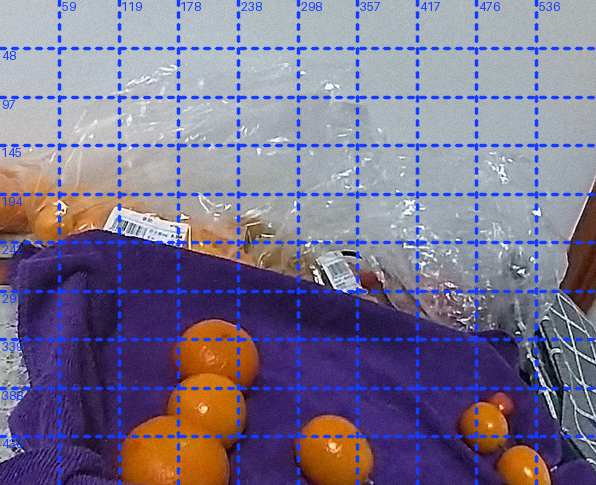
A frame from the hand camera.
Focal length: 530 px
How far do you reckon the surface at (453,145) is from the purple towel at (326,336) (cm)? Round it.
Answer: 34 cm.
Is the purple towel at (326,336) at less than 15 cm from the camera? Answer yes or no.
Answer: No.
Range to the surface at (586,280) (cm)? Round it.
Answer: 73 cm.
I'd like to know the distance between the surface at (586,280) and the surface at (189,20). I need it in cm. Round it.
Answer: 65 cm.
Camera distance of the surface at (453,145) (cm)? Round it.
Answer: 60 cm.
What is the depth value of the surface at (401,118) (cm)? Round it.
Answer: 56 cm.
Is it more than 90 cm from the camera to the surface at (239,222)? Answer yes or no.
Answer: No.
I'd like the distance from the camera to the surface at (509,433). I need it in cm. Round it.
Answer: 35 cm.
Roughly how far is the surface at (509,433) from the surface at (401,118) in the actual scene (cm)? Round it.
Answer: 34 cm.
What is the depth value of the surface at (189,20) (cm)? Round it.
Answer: 43 cm.
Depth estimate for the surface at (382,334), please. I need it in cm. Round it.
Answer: 38 cm.
